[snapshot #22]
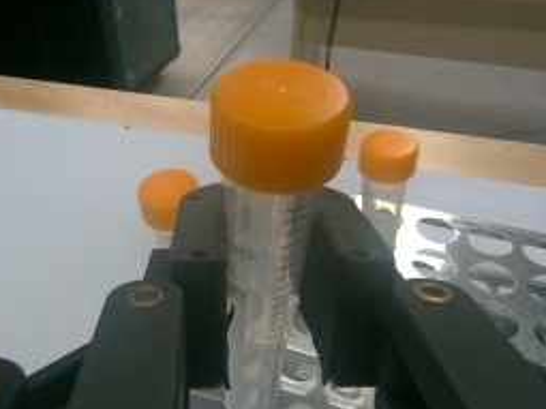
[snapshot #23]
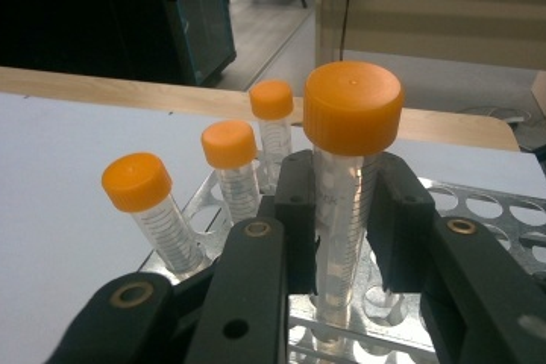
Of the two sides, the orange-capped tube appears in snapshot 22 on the right.
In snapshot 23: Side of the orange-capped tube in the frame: left.
